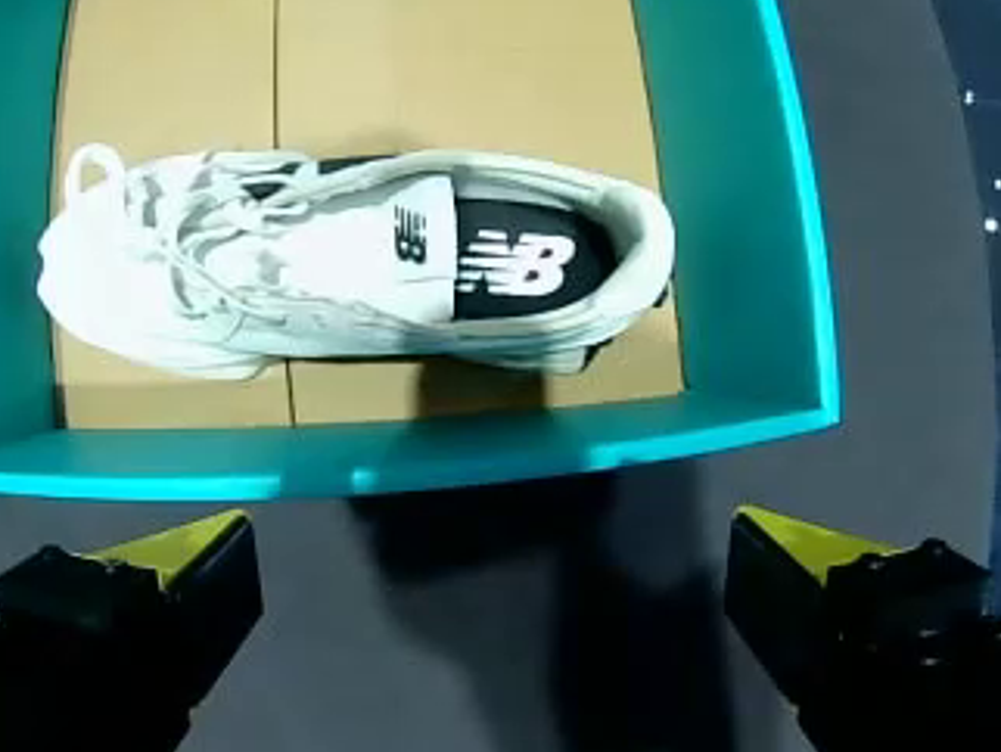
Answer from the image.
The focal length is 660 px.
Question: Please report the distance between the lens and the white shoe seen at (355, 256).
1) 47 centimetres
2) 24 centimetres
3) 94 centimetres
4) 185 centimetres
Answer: 2

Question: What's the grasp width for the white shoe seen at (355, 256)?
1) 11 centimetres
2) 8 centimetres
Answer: 2

